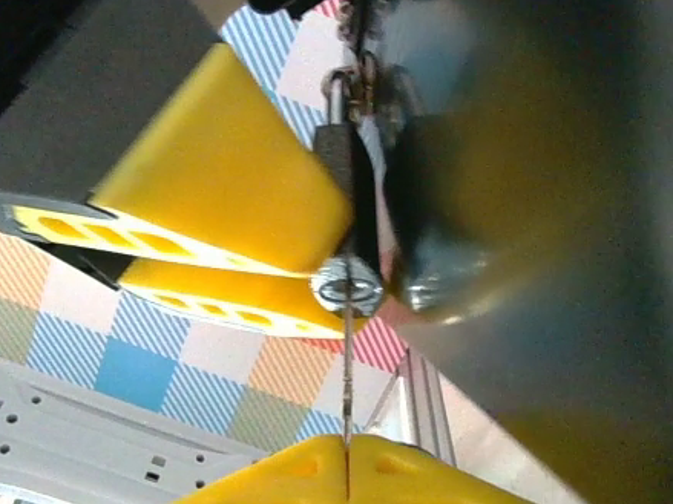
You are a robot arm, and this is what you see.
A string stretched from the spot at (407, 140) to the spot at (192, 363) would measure 0.68 m.
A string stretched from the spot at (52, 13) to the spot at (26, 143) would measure 0.03 m.
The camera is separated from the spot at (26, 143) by 0.09 m.
